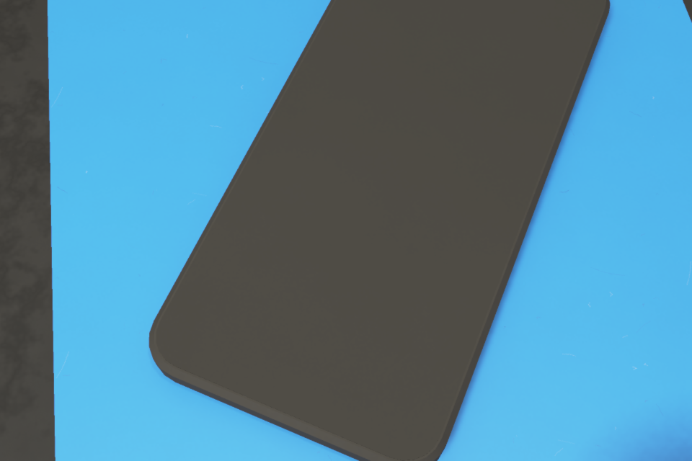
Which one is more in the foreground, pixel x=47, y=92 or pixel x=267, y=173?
pixel x=267, y=173

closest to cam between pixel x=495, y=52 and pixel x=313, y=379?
pixel x=313, y=379

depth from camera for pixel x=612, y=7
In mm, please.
271 mm

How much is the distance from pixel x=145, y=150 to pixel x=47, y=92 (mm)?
596 mm

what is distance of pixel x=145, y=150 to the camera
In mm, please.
248 mm

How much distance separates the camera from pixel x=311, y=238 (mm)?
227 mm

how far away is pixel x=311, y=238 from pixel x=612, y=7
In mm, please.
119 mm

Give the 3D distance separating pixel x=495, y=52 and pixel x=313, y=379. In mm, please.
105 mm

